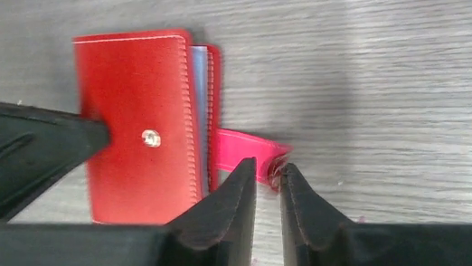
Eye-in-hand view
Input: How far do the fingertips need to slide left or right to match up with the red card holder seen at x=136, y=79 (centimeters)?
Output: left: 6 cm
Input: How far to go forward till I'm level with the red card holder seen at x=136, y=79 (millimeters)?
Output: 44 mm
